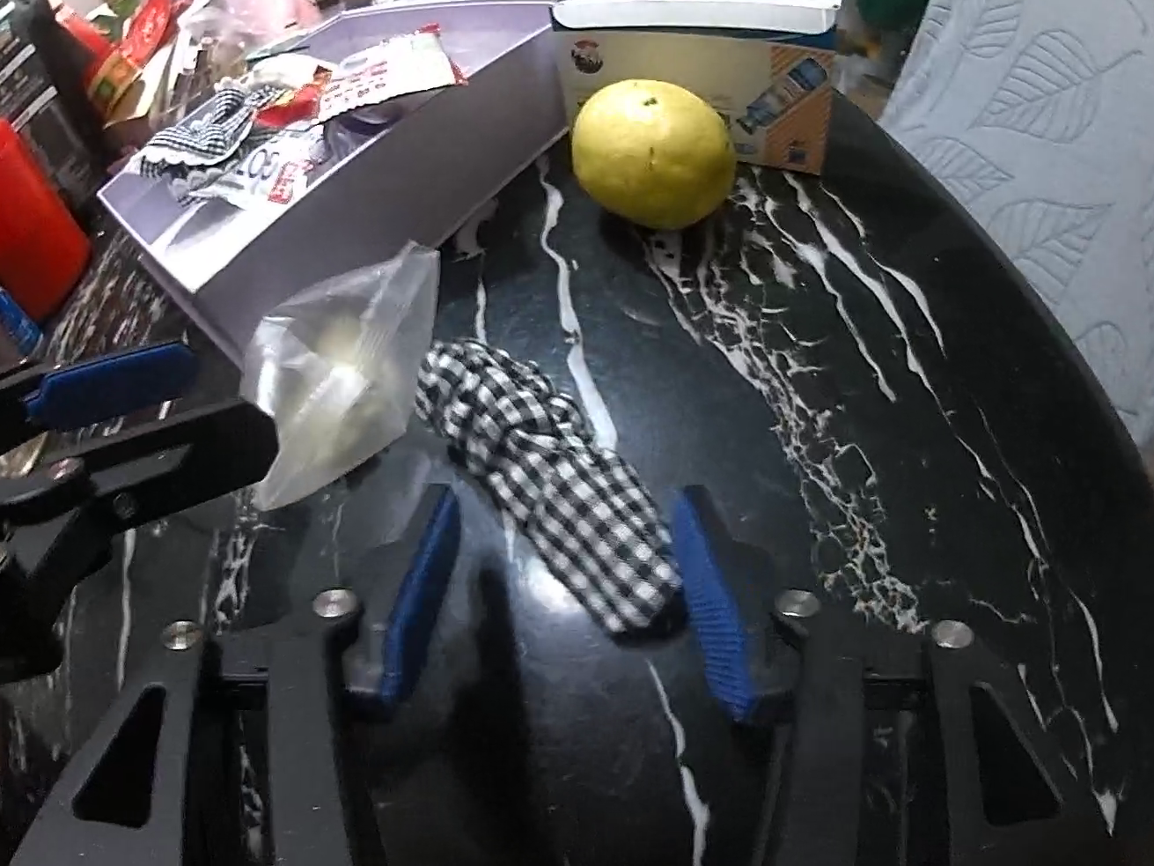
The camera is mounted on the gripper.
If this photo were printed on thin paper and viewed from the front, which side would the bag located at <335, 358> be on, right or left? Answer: Left.
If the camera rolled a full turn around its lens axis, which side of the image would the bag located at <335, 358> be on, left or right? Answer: Left.
